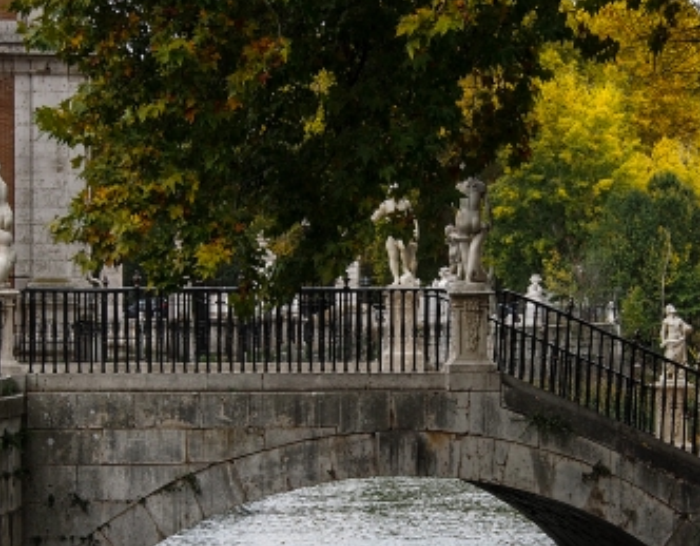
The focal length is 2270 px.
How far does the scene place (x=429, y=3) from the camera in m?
15.4

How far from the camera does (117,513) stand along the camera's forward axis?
809 inches

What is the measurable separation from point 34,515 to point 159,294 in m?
2.79

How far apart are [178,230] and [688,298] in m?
26.7

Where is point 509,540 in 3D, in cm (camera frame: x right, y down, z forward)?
(203, 342, 2891)

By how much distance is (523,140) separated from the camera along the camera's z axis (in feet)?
61.8

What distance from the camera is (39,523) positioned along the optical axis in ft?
67.5

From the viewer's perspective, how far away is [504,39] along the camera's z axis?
15.9 meters

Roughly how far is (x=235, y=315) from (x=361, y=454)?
2.37 metres

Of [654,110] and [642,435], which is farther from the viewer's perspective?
[654,110]

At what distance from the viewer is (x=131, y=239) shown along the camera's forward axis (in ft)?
55.4

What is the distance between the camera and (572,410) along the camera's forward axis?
68.1 ft

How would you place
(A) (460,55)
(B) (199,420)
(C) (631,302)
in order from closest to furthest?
(A) (460,55) → (B) (199,420) → (C) (631,302)

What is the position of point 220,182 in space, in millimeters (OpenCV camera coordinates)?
(-930, -649, 16473)

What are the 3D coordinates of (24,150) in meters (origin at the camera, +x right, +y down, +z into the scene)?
(-4.44, -1.66, 31.43)

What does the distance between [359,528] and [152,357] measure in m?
9.37

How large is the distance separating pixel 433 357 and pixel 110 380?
9.85 feet

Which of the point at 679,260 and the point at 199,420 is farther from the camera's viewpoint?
the point at 679,260

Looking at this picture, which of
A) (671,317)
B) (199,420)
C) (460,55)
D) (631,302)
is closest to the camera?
(460,55)

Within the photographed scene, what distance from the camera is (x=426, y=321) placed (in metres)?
21.0

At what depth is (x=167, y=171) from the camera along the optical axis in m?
16.2

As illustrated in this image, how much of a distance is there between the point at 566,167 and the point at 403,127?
3320 centimetres

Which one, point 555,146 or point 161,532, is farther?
point 555,146
